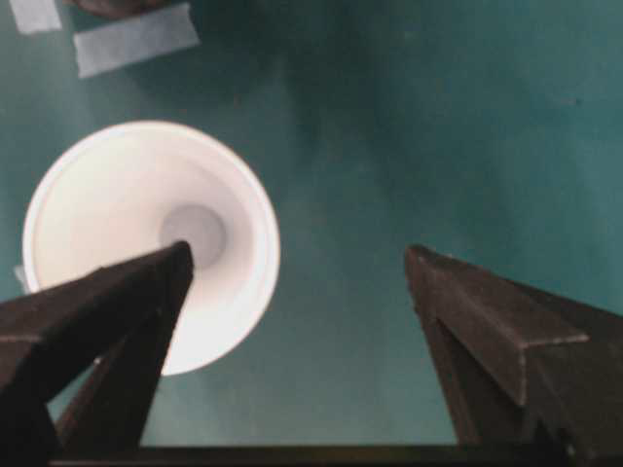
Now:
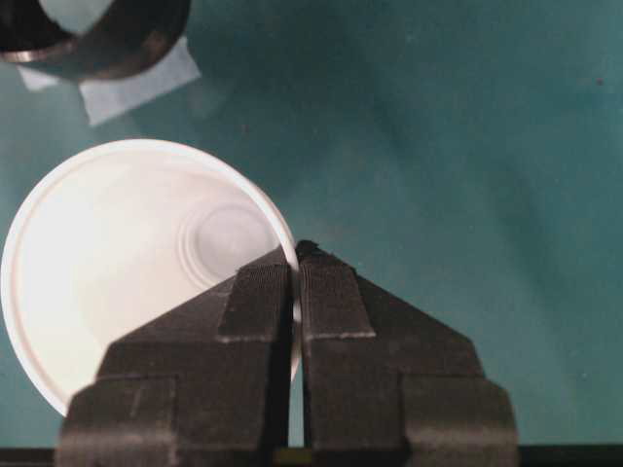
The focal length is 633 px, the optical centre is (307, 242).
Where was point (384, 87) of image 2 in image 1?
[378, 79]
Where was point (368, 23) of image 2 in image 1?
[370, 15]
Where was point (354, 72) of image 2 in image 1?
[351, 60]
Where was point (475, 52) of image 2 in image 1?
[468, 57]
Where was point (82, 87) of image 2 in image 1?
[75, 37]
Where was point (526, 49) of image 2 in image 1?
[515, 61]
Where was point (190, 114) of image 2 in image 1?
[183, 79]
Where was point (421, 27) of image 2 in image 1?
[420, 26]
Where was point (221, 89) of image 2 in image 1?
[218, 59]
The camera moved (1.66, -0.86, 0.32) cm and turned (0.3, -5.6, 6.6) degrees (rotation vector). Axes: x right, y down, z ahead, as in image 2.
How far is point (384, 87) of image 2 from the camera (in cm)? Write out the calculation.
Same point in image 1: (378, 79)
Lens distortion: small
Without the rotation = (378, 79) rotated by (-0.3, 5.6, -6.6) degrees = (422, 69)
Parallax in x = 422 - 384 = 38 px
Pixels from centre = 422 - 307 = 115 px
Depth = (focal length · move right - pixels from centre · move ahead) / parallax = (633 · 1.66 - 115 · 0.32) / 38 = (1050.78 - 36.8) / 38 = 1013.98 / 38 = 26.7 cm
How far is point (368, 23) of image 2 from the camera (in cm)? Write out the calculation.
Same point in image 1: (370, 15)
Lens distortion: small
Without the rotation = (370, 15) rotated by (-0.3, 5.6, -6.6) degrees = (406, 7)
Parallax in x = 406 - 368 = 38 px
Pixels from centre = 406 - 307 = 99 px
Depth = (focal length · move right - pixels from centre · move ahead) / parallax = (633 · 1.66 - 99 · 0.32) / 38 = (1050.78 - 31.68) / 38 = 1019.1 / 38 = 26.8 cm
